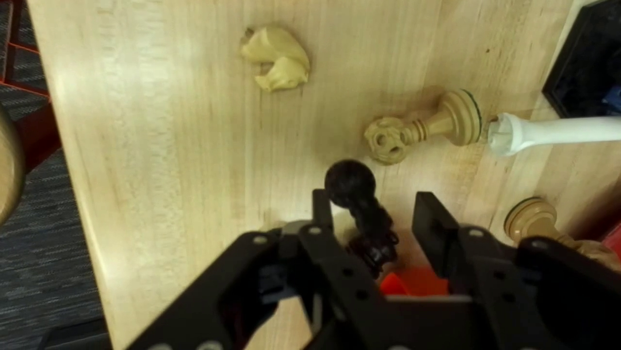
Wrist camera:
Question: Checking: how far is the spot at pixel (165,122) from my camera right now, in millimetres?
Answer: Approx. 178 mm.

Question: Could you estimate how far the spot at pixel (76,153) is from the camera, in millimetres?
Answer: Approx. 177 mm.

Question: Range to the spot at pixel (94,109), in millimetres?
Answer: Approx. 169 mm.

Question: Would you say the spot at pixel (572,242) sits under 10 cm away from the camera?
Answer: No.

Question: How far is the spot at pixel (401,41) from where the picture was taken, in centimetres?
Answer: Approx. 18.4 cm.

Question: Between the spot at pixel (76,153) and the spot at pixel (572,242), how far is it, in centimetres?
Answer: Approx. 29.0 cm.

